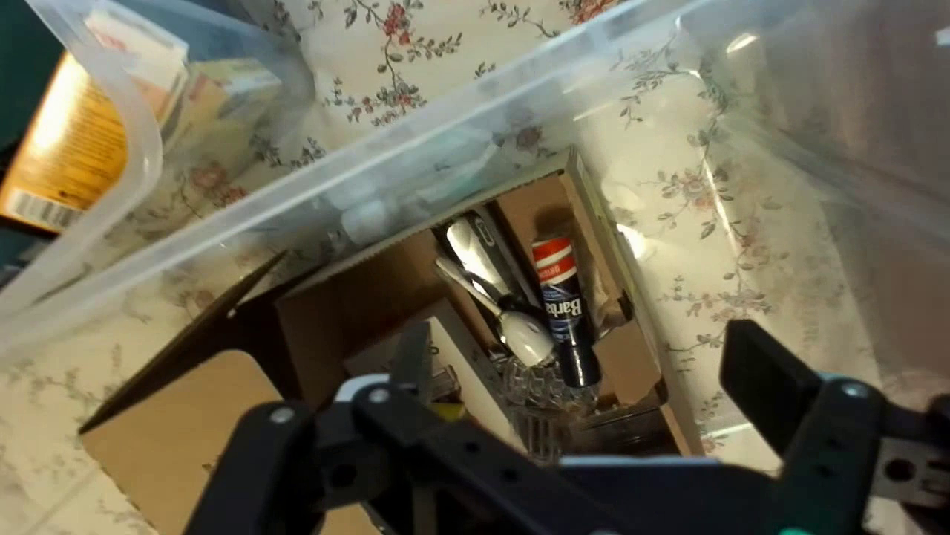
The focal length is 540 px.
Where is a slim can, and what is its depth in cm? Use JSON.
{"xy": [559, 298], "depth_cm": 42.8}
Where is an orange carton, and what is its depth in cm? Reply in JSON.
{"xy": [67, 148], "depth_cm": 30.8}
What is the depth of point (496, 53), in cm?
43.0
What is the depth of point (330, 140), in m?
0.475
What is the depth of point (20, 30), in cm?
29.2
